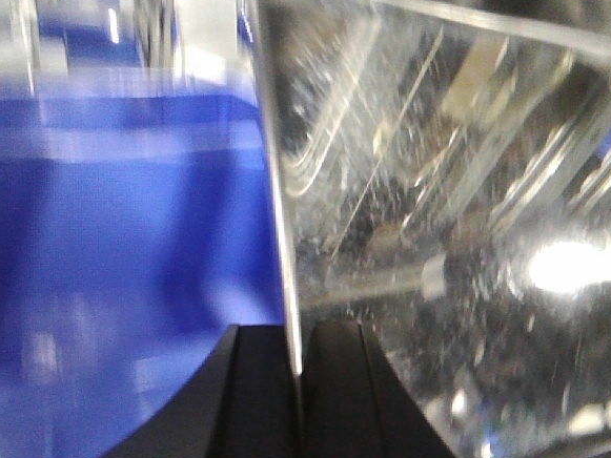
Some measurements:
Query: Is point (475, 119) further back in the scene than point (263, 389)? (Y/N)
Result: Y
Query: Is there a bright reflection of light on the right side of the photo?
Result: Yes, there is.
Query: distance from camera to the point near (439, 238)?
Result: 24 cm
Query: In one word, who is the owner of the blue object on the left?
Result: Unknown
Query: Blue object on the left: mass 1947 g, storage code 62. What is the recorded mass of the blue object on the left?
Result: 1947 g
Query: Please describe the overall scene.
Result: The photo is a blurry close-up with a large, smooth blue area on the left and a shiny, grey, cluttered-looking area on the right. A pale edge runs down between the two areas, and dark gripper fingers are visible at the bottom. Bright reflections stand out on the grey side.
